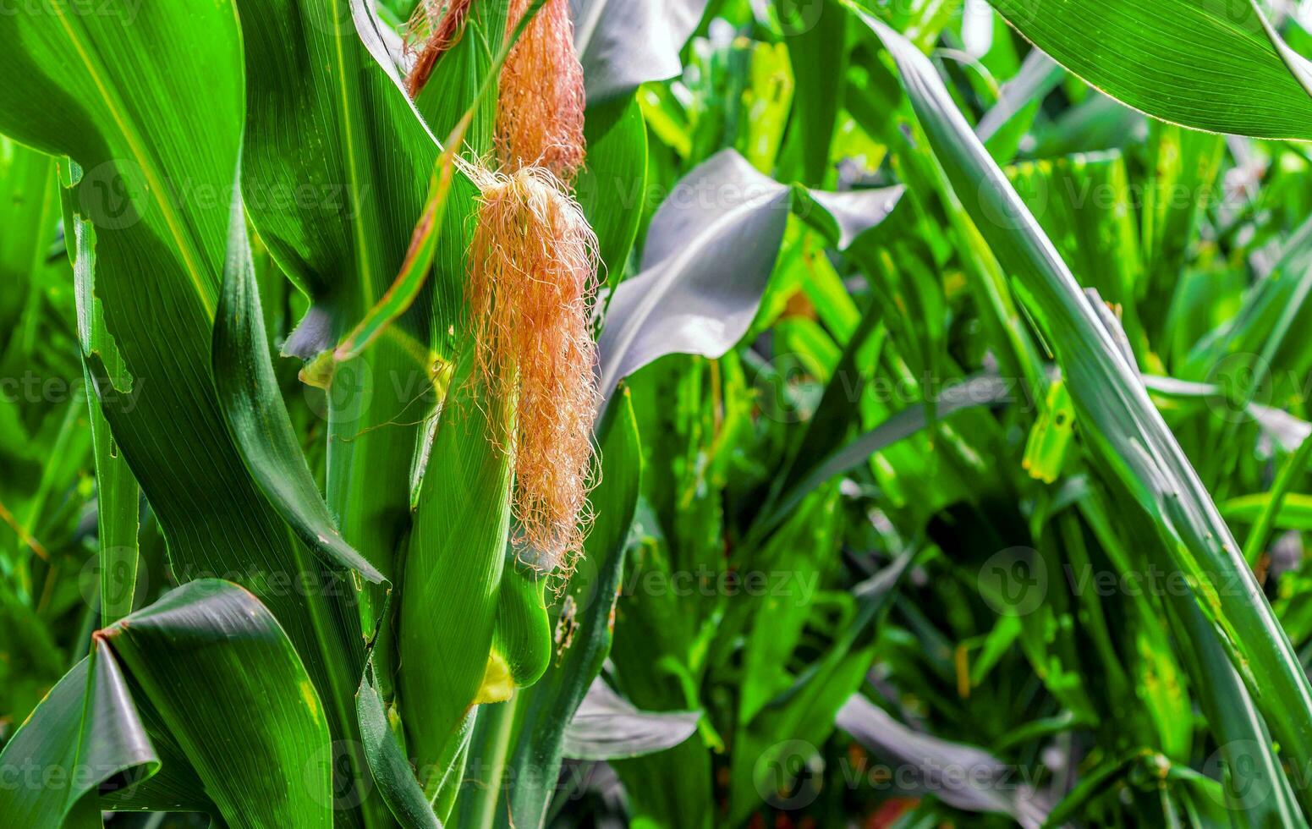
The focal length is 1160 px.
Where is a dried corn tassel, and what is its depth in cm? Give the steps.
Position in the image: (540, 348)
Opposite edges: (524, 171), (567, 572)
Apparent size = √((567 - 524)² + (572 - 171)²) = 403 px
Physical size ≈ 14.5 cm
Distance from the camera = focal length × physical size / apparent size = 1160 × 14.5 / 403 = 41.7 cm
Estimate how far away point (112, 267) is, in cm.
37.0
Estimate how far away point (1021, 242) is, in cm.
42.5
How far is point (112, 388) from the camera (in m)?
0.379
